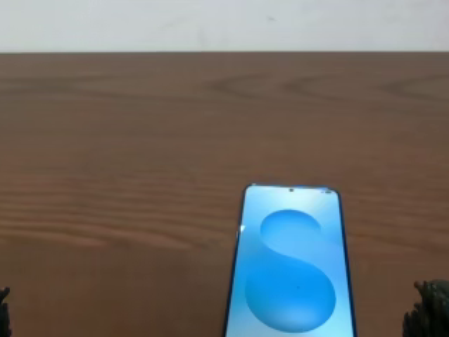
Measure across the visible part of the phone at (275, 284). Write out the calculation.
True span ≈ 7.3 cm
Edge pixels: (231, 281), (351, 290)
Span in pixels = √((351 − 231)² + (290 − 281)²) = 120 px
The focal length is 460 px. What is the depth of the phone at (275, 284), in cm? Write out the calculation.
Depth = focal length × true span / span in pixels = 460 × 7.3 / 120 = 28.0 cm
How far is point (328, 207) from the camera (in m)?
0.339
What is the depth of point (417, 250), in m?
0.315
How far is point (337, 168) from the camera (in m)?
0.395
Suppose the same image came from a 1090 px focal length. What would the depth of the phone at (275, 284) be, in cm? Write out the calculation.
Depth = focal length × true span / span in pixels = 1090 × 7.3 / 120 = 66.3 cm
